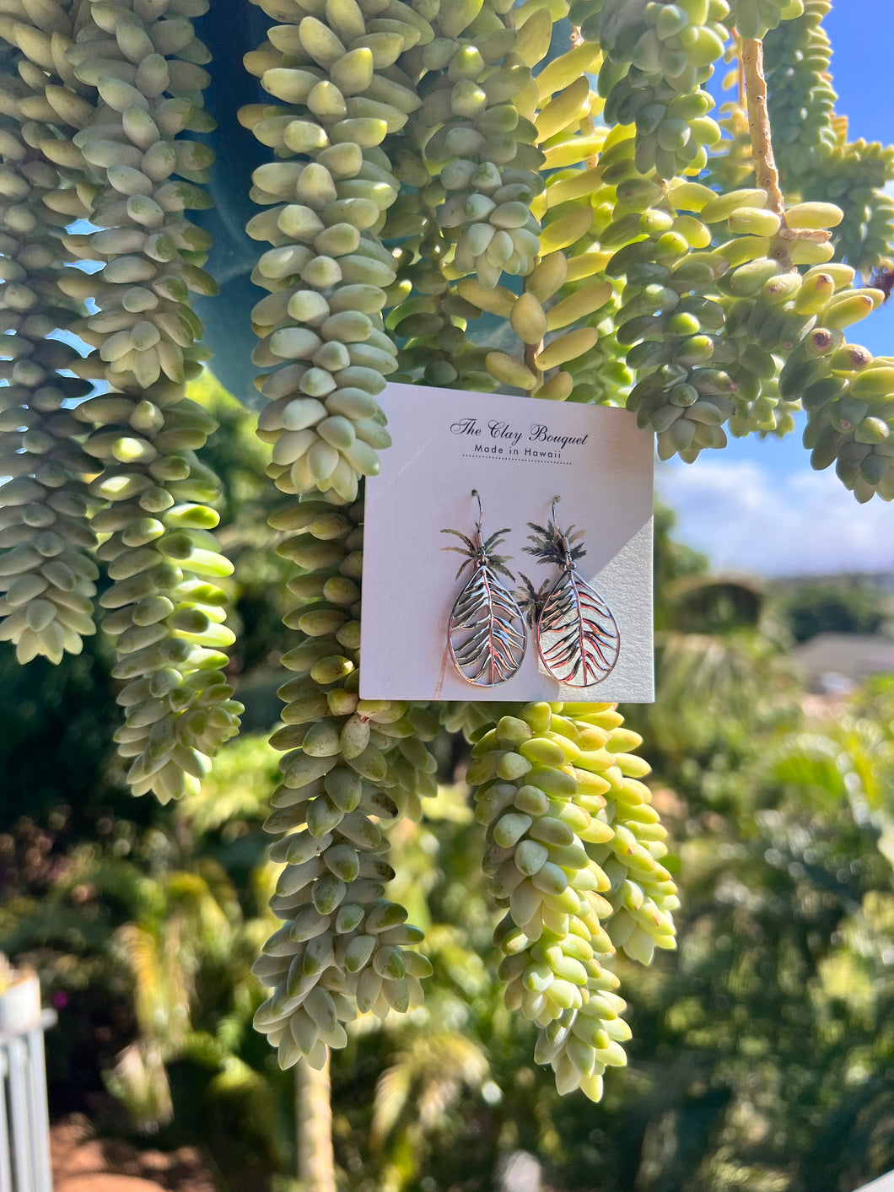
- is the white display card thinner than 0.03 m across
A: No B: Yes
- A
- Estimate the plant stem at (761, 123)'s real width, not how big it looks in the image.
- 0.005 m
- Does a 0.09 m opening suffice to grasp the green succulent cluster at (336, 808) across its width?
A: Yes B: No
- A
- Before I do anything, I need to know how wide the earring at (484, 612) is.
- 0.016 m
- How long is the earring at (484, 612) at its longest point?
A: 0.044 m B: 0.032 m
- A
